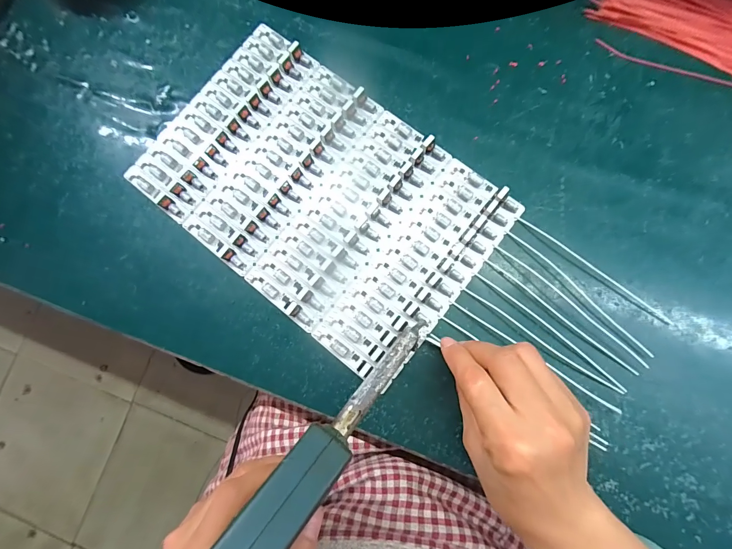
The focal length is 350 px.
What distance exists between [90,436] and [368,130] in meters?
1.242

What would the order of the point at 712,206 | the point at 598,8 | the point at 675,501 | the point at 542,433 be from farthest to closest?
the point at 598,8 → the point at 712,206 → the point at 675,501 → the point at 542,433

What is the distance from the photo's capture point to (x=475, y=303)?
282 millimetres

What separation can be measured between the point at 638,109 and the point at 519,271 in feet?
0.584

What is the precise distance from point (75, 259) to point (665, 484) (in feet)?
1.627

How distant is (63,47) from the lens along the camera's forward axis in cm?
33.4

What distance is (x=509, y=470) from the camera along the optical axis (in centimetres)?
18.8

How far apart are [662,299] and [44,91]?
1.856ft

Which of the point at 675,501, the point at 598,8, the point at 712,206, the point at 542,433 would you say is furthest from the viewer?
the point at 598,8

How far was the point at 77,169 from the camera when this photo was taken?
0.313 meters

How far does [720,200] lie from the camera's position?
28.4 centimetres

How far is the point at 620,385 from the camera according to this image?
0.265 meters

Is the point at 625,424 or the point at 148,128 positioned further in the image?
the point at 148,128

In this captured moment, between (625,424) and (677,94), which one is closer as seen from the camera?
(625,424)

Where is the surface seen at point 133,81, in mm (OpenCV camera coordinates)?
(-216, -179, 325)

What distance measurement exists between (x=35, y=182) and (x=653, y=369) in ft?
1.749

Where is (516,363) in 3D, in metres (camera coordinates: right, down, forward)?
(0.093, 0.055, 0.217)

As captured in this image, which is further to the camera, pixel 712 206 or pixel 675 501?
pixel 712 206

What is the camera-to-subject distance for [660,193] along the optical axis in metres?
0.288

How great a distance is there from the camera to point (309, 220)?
0.977 ft

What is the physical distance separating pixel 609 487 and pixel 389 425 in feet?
0.537

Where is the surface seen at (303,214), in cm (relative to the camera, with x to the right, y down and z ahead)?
(-5.4, -5.1, 29.9)

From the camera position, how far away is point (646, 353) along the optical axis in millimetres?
264
